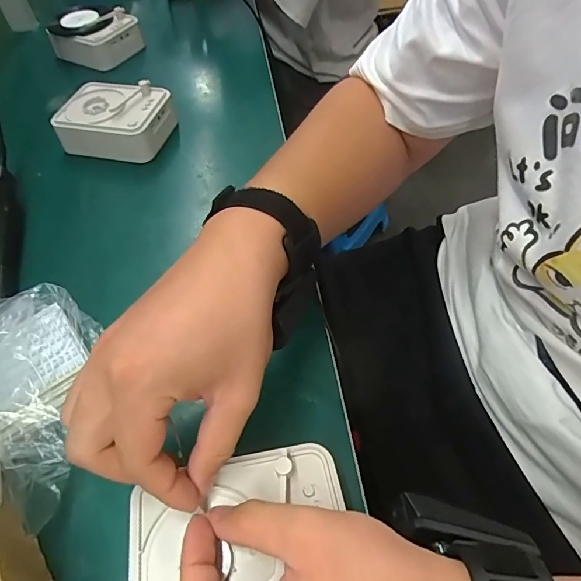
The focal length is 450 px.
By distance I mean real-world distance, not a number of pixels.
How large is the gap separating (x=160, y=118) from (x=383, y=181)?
0.300 m

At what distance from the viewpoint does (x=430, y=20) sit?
0.973ft

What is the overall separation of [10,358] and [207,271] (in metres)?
0.220

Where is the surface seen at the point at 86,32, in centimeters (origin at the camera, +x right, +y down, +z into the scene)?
(-30.5, -38.7, 63.6)

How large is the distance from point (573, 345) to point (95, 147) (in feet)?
1.686

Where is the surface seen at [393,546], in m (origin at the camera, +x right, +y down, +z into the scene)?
(0.046, 0.116, 0.209)

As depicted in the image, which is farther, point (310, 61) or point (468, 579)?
point (310, 61)

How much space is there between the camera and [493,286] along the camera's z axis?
38.9cm

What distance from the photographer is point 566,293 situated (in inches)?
11.14

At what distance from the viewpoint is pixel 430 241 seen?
0.525 meters

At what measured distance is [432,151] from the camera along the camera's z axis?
1.339ft

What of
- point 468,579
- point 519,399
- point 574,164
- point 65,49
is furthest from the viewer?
point 65,49

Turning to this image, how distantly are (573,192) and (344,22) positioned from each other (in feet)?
2.272

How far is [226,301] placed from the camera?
235 millimetres

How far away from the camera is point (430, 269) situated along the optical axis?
19.72 inches

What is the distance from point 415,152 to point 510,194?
11.8 cm

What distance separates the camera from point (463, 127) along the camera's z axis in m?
0.363

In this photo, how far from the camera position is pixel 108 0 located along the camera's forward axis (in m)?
1.036

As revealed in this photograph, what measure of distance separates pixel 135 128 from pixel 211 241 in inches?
12.32

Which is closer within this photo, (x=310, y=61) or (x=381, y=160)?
(x=381, y=160)

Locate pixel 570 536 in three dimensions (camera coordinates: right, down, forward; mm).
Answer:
(216, 190, 366)

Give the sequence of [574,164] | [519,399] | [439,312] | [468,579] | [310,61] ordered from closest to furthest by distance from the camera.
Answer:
[468,579], [574,164], [519,399], [439,312], [310,61]

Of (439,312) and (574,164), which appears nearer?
(574,164)
